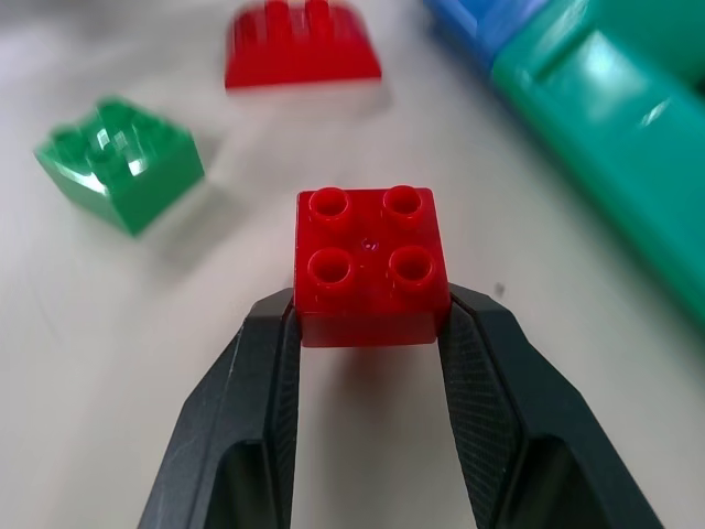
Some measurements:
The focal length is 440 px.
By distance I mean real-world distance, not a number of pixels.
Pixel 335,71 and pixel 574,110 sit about 3.7 inches from each other.
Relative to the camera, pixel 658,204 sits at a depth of 4.0 inches.
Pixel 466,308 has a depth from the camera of 3.1 inches.
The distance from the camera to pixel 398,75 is 7.1 inches.
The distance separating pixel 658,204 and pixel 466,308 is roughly 2.4 inches.
